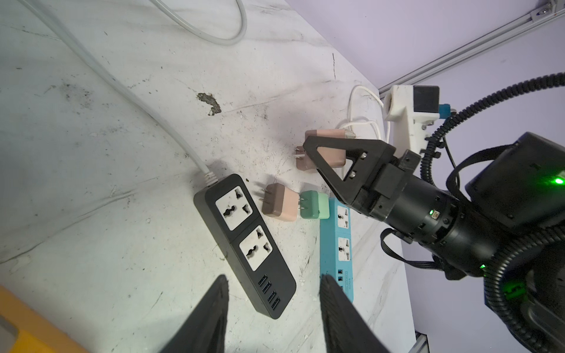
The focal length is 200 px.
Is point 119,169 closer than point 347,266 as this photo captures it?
Yes

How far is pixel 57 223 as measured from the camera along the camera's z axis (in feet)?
0.494

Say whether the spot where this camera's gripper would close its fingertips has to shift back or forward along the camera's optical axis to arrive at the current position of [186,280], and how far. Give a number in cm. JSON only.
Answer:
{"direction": "forward", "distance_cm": 10.6}

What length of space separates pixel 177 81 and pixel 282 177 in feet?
0.597

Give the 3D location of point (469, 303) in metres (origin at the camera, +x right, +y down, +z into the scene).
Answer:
(0.498, 0.315, 0.516)

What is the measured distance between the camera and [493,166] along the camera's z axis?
6.68 inches

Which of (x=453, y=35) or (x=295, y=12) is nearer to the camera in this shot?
(x=295, y=12)

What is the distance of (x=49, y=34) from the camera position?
6.55 inches

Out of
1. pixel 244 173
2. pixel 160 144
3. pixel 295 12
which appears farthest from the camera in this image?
pixel 295 12

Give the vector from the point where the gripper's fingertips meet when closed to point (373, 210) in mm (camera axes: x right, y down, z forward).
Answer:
(87, -20, 85)

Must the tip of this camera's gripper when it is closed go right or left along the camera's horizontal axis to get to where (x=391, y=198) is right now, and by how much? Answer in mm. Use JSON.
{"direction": "right", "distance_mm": 101}

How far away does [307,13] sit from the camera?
0.461 metres

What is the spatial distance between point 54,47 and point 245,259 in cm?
24.6

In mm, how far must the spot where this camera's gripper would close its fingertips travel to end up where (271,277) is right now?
150

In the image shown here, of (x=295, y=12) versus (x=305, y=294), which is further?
(x=295, y=12)

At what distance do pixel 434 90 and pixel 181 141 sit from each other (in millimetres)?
273

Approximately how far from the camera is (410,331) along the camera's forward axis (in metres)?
0.512

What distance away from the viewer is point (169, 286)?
18.9 centimetres

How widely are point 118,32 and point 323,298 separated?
0.283 m

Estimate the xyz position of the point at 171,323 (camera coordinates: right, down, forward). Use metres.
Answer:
(-0.099, 0.131, 0.185)

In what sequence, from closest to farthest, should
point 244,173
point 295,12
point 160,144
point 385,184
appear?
point 385,184 < point 160,144 < point 244,173 < point 295,12

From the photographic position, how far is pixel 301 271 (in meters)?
0.303

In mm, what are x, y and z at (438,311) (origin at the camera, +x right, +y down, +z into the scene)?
(450, 364, 558)

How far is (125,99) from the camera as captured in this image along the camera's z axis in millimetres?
194

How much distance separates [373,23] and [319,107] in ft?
0.902

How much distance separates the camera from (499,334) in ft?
1.563

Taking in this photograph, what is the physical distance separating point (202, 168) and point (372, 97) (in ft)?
1.986
